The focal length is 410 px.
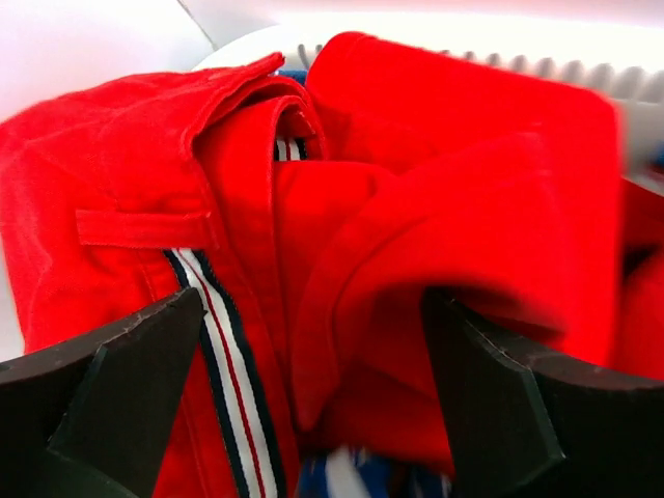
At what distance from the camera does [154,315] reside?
0.374ft

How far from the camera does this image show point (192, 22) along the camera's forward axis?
263 mm

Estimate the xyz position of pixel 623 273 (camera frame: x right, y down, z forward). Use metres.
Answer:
(0.132, 0.009, 0.177)

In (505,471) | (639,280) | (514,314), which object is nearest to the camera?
(505,471)

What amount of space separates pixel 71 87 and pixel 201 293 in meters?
0.149

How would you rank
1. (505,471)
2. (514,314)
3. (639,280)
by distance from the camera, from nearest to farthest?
1. (505,471)
2. (514,314)
3. (639,280)

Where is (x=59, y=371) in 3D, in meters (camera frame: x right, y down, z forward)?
(-0.048, 0.022, 0.074)

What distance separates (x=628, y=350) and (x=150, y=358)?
173 millimetres

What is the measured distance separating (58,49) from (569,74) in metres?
0.252

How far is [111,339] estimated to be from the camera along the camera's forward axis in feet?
0.309

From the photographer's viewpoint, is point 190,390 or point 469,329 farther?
point 190,390

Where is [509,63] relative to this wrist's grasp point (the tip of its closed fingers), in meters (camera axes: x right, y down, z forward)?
(0.101, -0.115, 0.059)

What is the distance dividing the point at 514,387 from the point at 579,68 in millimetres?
186

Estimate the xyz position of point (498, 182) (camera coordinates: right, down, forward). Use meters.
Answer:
(0.046, -0.019, 0.108)

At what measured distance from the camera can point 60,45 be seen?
200 mm

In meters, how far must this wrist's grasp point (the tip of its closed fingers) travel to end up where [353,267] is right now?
0.034

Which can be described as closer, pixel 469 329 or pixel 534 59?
pixel 469 329

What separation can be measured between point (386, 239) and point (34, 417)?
89mm

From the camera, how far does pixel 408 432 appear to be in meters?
0.153

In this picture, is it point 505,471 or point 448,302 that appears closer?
point 505,471

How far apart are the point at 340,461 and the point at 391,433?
0.076ft

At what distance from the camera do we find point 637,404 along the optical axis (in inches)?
1.84

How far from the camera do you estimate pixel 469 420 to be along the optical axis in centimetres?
10.2

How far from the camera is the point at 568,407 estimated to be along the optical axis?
6.0 centimetres

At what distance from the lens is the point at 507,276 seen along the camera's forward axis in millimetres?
104

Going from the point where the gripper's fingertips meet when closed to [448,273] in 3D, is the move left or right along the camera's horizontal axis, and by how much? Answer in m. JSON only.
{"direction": "right", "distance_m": 0.039}

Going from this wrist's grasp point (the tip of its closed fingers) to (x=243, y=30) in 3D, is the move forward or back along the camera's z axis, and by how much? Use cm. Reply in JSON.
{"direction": "forward", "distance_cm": 11.1}
